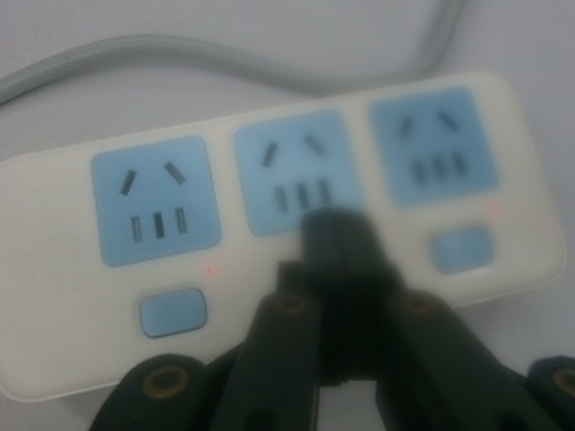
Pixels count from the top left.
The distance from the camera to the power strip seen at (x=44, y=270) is 11.0 cm.
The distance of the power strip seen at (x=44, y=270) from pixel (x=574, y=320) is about 17.3 cm.
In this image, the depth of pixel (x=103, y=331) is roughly 10.7 cm.
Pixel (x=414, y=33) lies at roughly 15.6 cm from the camera.
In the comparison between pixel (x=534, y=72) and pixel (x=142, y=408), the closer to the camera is pixel (x=142, y=408).
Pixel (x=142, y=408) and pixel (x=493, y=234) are 10.1 cm apart.
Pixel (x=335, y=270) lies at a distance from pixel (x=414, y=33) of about 12.4 cm.
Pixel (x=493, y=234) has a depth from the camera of 11.2 cm.
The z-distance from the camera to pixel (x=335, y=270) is 7.6 cm.
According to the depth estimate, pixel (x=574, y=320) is 13.6 cm from the camera.
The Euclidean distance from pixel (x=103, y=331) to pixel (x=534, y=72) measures 18.0 cm.
